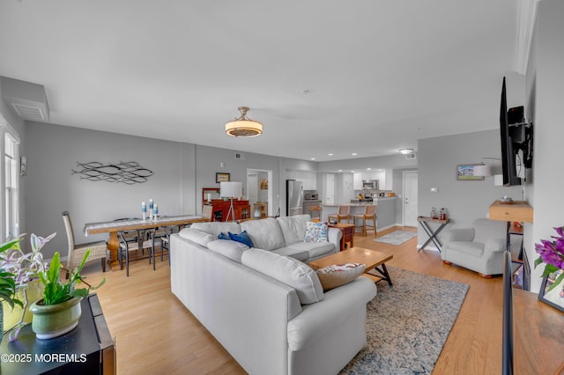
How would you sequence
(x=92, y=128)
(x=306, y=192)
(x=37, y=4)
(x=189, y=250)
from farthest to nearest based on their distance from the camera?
(x=306, y=192) → (x=92, y=128) → (x=189, y=250) → (x=37, y=4)

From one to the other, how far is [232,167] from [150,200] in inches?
98.4

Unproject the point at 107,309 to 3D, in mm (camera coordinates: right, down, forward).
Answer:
(-1943, 1362, 2721)

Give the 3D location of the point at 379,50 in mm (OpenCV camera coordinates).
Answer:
(816, -1149, 2043)

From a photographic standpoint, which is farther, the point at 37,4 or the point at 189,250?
the point at 189,250

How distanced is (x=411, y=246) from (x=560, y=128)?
15.6ft

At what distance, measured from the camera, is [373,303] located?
2846 millimetres

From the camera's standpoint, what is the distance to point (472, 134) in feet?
15.7

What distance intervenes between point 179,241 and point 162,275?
1338 mm

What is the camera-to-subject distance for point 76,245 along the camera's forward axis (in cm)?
433

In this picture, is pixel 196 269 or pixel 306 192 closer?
pixel 196 269

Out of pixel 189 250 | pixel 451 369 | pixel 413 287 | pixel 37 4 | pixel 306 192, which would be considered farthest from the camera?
pixel 306 192

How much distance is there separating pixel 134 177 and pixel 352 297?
17.3 feet

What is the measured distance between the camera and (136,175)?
5.36m

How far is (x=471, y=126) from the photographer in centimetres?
438

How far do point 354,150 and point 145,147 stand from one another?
5.49 metres

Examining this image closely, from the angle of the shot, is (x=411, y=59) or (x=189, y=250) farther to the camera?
(x=189, y=250)

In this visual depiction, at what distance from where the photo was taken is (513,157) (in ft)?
5.66

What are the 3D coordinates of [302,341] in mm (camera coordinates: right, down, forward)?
(117, 876, 1380)

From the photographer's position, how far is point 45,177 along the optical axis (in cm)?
436

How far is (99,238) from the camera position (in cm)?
493

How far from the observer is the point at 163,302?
2895 mm

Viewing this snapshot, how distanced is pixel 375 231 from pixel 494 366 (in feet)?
17.1
